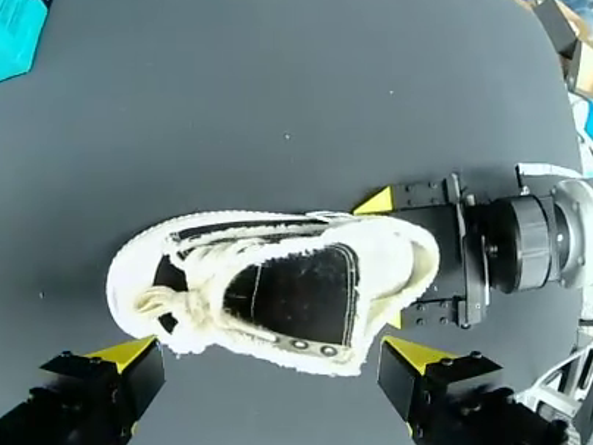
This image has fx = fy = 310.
Between pixel column 389, row 160 and pixel column 402, row 389, which is nearer the lens? Reply in plain English.

Comparing how far pixel column 402, row 389 and pixel column 389, row 160 are from the camera, the nearer is pixel column 402, row 389.

Between pixel column 438, row 63 and pixel column 279, row 97, which is nearer the lens? Reply in plain English.

Comparing how far pixel column 279, row 97 and pixel column 438, row 63 are from the camera, the nearer is pixel column 279, row 97.

Between pixel column 405, row 229 and pixel column 370, row 122, which is nearer the lens? Reply in plain English.

Comparing how far pixel column 370, row 122 and pixel column 405, row 229 are from the camera, the nearer is pixel column 405, row 229.

